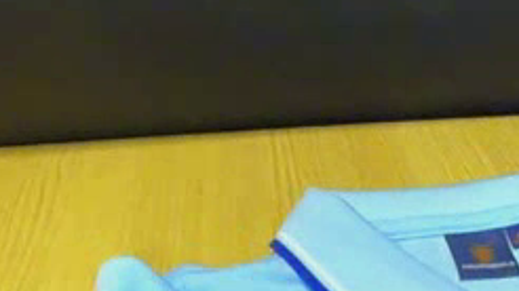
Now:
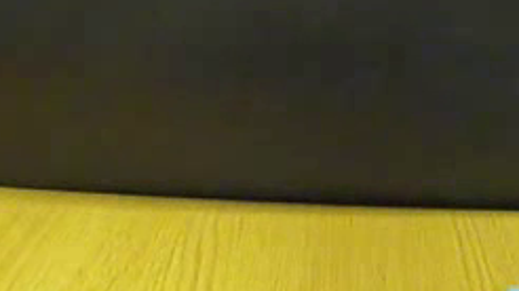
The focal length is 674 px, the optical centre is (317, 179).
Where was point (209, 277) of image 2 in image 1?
[49, 210]
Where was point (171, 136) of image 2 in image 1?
[10, 92]
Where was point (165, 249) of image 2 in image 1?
[13, 192]
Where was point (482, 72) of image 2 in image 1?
[267, 7]
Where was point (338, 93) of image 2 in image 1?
[143, 39]
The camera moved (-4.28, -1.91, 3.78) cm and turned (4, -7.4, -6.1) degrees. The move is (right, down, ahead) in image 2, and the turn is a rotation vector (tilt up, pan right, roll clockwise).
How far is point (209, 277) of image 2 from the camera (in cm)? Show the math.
Same point in image 1: (49, 210)
Lens distortion: too large to triangulate
Estimated depth: about 26.6 cm
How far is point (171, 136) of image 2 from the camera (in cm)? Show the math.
Same point in image 1: (10, 92)
Lens distortion: too large to triangulate
Estimated depth: about 29.5 cm
